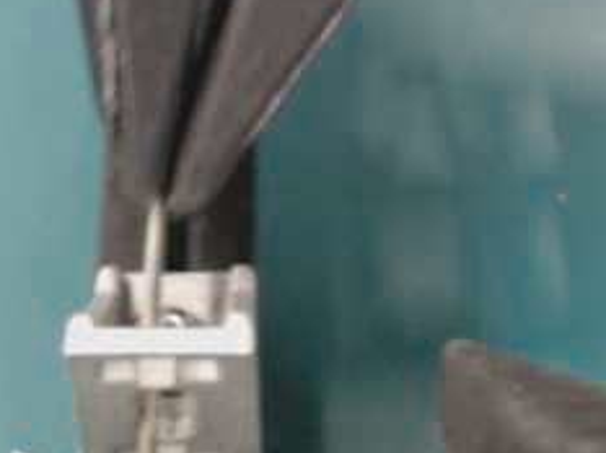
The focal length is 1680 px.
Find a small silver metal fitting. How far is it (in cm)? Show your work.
Position in the image: (192, 361)
Edges: (74, 380), (258, 373)
Size in pixels = sqrt((258 - 74)^2 + (380 - 373)^2) = 184 px
True size ≈ 1.9 cm
Depth = focal length * true size / size in pixels = 1680 * 1.9 / 184 = 17.3 cm
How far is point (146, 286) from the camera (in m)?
0.191
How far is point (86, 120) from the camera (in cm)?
26.8
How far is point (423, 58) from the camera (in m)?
0.273
